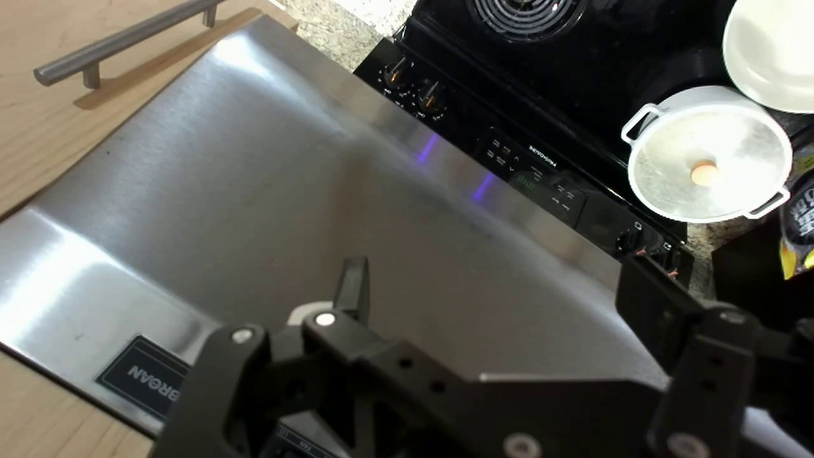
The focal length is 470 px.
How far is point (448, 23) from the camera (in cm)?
96.5
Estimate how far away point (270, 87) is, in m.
0.218
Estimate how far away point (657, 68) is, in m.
0.888
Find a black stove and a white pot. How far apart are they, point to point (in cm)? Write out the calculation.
Black stove: pixel (526, 75), depth ≈ 97.4 cm
White pot: pixel (708, 128), depth ≈ 81.6 cm
Difference in the image plane ≈ 31.3 cm
Depth difference = 97.4 − 81.6 = 15.8 cm
Total distance = √(difference in the image plane² + depth difference²) = √(31.3² + 15.8²) = 35.1 cm
